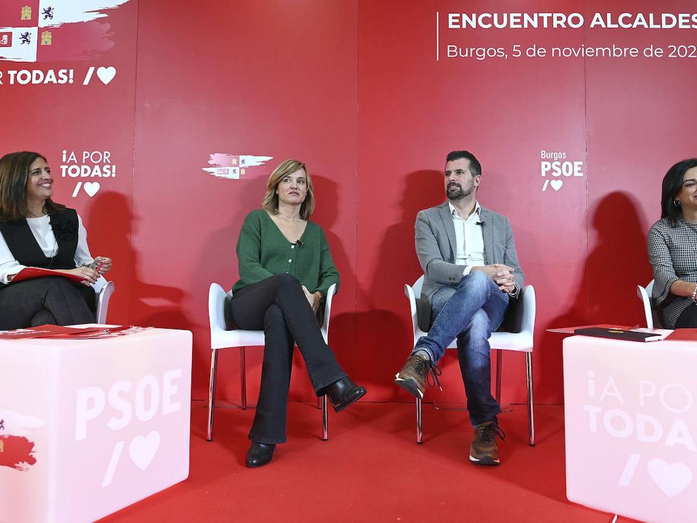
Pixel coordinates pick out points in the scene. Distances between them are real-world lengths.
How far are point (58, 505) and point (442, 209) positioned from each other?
210 centimetres

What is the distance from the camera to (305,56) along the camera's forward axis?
3266mm

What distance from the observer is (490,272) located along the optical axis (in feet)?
8.00

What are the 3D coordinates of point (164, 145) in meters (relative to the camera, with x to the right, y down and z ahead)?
(-1.11, -0.70, 3.32)

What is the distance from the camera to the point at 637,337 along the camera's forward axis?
1.53 metres

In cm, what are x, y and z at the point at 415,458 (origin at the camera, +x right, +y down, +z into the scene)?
(27, 78, 216)

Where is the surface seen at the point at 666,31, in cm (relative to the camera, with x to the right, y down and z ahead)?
(185, -134, 310)

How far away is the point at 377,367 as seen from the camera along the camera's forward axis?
3180mm

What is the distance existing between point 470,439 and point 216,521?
1.25 meters

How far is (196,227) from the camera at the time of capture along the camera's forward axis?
3282 millimetres

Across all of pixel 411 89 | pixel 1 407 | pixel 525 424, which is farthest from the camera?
pixel 411 89

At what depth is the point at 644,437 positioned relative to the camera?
1452mm

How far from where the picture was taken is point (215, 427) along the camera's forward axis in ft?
8.60

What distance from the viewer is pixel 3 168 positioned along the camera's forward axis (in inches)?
103

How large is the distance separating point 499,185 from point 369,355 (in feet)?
4.12

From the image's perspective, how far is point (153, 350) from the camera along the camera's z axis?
1.69 meters

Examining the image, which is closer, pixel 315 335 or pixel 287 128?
pixel 315 335

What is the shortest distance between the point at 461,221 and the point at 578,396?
140cm

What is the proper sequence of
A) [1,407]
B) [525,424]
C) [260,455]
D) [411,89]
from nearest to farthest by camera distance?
[1,407] < [260,455] < [525,424] < [411,89]

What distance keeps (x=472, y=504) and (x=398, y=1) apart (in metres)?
2.78

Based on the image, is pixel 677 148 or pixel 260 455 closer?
pixel 260 455

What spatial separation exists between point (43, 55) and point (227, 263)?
173 cm

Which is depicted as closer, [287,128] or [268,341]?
[268,341]
